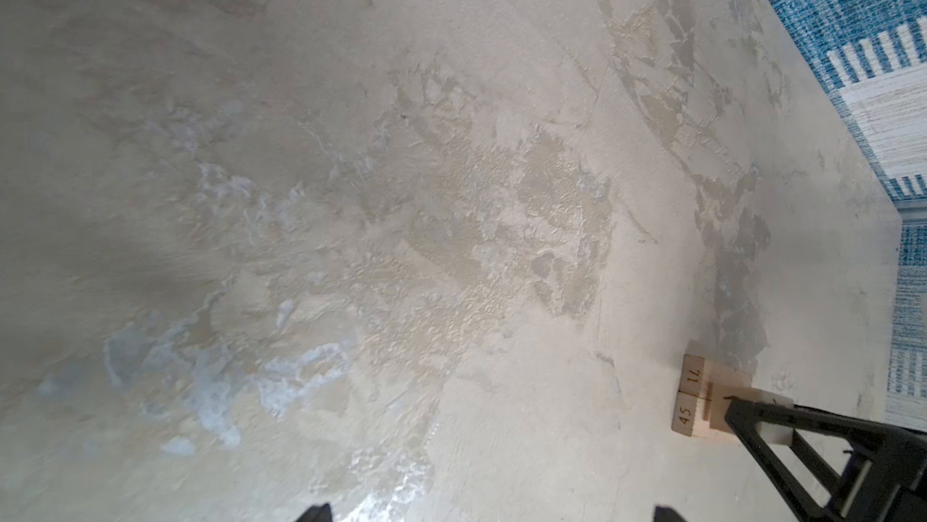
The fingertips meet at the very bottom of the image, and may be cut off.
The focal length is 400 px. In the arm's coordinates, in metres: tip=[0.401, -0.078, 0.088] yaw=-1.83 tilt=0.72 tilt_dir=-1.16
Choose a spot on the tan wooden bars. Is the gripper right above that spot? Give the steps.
Tan wooden bars: pixel (700, 410)
Going straight down, the gripper lands at: (380, 399)
Gap right in the image ~ 0.210 m
Gap up in the image ~ -0.046 m
Image right, in the arm's axes = (cos(yaw), sin(yaw)) = (cos(-1.83), sin(-1.83)) = (-0.256, -0.967)
Image up, in the arm's axes = (-sin(yaw), cos(yaw)) = (0.967, -0.256)
Move = gap right * image right + gap up * image up = 0.210 * (-0.256, -0.967) + (-0.046) * (0.967, -0.256) = (-0.098, -0.191) m
Goal = tip + move = (0.401, -0.078) + (-0.098, -0.191) = (0.303, -0.269) m
Distance to move = sqrt((-0.098)**2 + (-0.191)**2) = 0.215 m
Lined up (within 0.02 m)? 0.215 >= 0.02, so no
